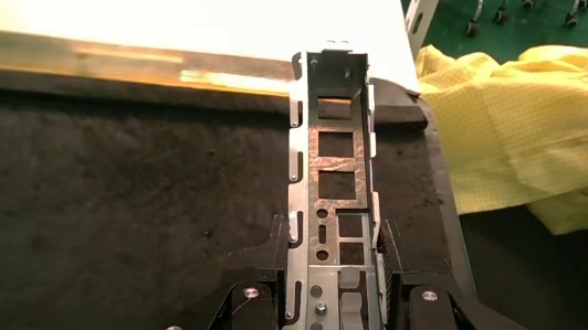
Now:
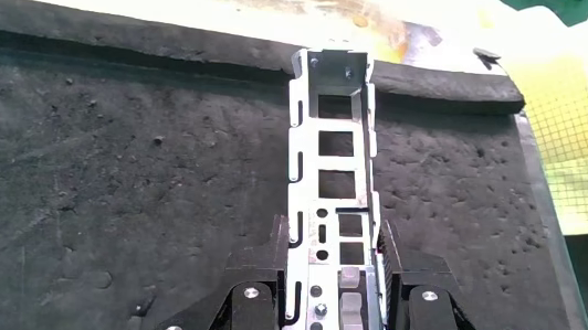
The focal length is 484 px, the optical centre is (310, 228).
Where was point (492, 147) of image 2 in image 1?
[407, 149]
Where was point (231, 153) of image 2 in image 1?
[249, 158]
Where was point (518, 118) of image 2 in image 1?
[429, 132]
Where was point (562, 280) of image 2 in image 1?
[445, 223]
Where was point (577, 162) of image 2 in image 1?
[487, 160]
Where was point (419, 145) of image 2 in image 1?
hidden
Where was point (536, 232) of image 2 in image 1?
[431, 197]
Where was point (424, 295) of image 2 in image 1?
on the gripper
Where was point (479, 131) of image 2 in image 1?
[399, 141]
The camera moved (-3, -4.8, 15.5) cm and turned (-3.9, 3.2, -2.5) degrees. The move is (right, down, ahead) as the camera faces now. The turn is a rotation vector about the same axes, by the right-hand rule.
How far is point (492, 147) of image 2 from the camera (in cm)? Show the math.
Match in image 1: (407, 149)
Lens distortion: small
Without the rotation = (407, 149) rotated by (3.9, -3.2, 2.5) degrees = (384, 119)
Parallax in x = 384 - 492 = -108 px
Pixels from centre = 384 - 310 = 74 px
Depth = (focal length * move right - pixels from centre * move ahead) / parallax = (484 * (-3) - 74 * 15.5) / (-108) = (-1452 - 1147) / (-108) = -2599 / (-108) = 24.1 cm
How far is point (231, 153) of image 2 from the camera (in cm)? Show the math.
Match in image 1: (249, 158)
Lens distortion: small
Without the rotation = (249, 158) rotated by (3.9, -3.2, 2.5) degrees = (224, 120)
Parallax in y = 120 - 153 = -33 px
Pixels from centre = 120 - 228 = -108 px
Depth = (focal length * move down - pixels from centre * move ahead) / parallax = (484 * (-4.8) - (-108) * 15.5) / (-33) = (-2323.2 - (-1674)) / (-33) = -649.2 / (-33) = 19.7 cm
